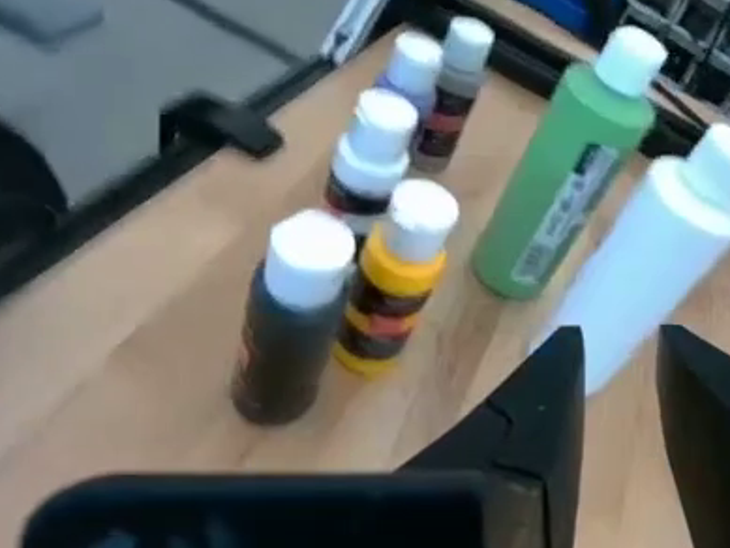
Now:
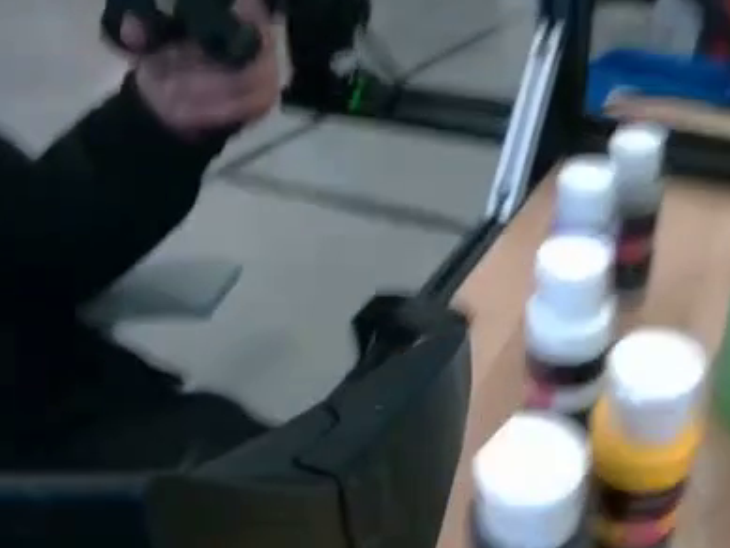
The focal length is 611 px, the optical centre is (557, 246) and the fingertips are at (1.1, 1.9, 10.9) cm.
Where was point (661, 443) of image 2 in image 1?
[415, 259]
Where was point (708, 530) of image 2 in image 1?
[440, 344]
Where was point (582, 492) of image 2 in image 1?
[346, 273]
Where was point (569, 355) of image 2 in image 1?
[364, 188]
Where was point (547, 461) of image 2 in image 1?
[325, 241]
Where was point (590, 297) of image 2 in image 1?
[393, 147]
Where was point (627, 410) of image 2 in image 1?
[396, 228]
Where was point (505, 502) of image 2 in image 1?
[284, 261]
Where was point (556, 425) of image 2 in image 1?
[340, 224]
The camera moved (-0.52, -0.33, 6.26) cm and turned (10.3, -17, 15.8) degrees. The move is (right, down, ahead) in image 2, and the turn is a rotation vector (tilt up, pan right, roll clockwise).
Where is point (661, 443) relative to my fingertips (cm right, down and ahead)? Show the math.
In image 1: (415, 259)
Lens distortion: small
With the camera's turn undone = (415, 259) rotated by (-10.3, 17, -15.8) degrees = (620, 382)
Parallax in y = 382 − 443 = -61 px
Pixels from centre = 382 − 246 = 136 px
Depth = (focal length × move down − pixels from centre × move ahead) / parallax = (611 × (-0.33) − 136 × 6.26) / (-61) = (-201.63 − 851.36) / (-61) = -1052.99 / (-61) = 17.3 cm
Right of the camera = (x − centre x) × depth / focal length = (661 − 557) × 17.3 / 611 = 2.9 cm
Down from the camera = (y − centre y) × depth / focal length = (443 − 246) × 17.3 / 611 = 5.6 cm
Offset = (right, down, depth) − fingertips = (2.9, 5.6, 17.3) − (1.1, 1.9, 10.9) = (1.8, 3.7, 6.4) cm
Would the fingertips close on that exact spot? no
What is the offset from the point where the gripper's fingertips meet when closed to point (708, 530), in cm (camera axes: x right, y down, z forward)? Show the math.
In image 1: (440, 344)
Lens distortion: small
With the camera's turn undone = (440, 344) rotated by (-10.3, 17, -15.8) degrees = (668, 464)
Parallax in y = 464 − 530 = -66 px
Pixels from centre = 464 − 246 = 218 px
Depth = (focal length × move down − pixels from centre × move ahead) / parallax = (611 × (-0.33) − 218 × 6.26) / (-66) = (-201.63 − 1364.68) / (-66) = -1566.31 / (-66) = 23.7 cm
Right of the camera = (x − centre x) × depth / focal length = (708 − 557) × 23.7 / 611 = 5.9 cm
Down from the camera = (y − centre y) × depth / focal length = (530 − 246) × 23.7 / 611 = 11.0 cm
Offset = (right, down, depth) − fingertips = (5.9, 11.0, 23.7) − (1.1, 1.9, 10.9) = (4.8, 9.1, 12.8) cm
Would the fingertips close on that exact spot? no
